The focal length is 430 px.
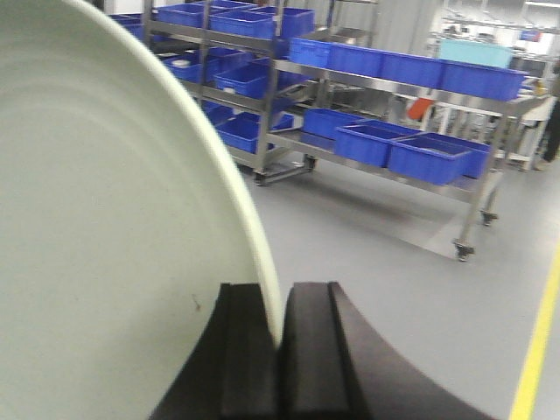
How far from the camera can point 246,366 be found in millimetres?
81

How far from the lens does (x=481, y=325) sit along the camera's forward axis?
1831mm

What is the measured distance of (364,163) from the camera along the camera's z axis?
253.4 centimetres

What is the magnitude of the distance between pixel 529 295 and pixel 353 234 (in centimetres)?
89.9

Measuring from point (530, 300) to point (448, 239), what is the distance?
0.61 m

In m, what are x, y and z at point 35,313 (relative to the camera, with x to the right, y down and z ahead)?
(-0.088, 0.043, 0.158)

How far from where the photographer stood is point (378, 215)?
2811mm

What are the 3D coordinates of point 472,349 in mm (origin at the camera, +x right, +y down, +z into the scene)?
(738, 587, 1672)

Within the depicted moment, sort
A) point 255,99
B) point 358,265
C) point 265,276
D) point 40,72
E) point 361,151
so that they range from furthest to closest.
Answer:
point 255,99
point 361,151
point 358,265
point 40,72
point 265,276

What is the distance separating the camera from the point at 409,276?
2.13m

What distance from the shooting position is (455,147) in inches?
104.70

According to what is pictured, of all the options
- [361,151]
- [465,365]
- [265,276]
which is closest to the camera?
[265,276]

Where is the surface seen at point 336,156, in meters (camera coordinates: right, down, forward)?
(0.349, -0.243, 2.652)

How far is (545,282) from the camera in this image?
2235mm

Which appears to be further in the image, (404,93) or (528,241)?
(528,241)

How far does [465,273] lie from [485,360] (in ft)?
2.19

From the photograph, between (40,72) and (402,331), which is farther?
(402,331)

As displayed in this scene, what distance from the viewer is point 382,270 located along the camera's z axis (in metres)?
2.15

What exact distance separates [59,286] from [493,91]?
239.6cm

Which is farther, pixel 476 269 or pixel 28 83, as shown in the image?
pixel 476 269

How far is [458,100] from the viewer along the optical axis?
7.399 feet

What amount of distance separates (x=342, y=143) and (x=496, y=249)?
1082mm

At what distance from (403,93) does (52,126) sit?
2.43 m
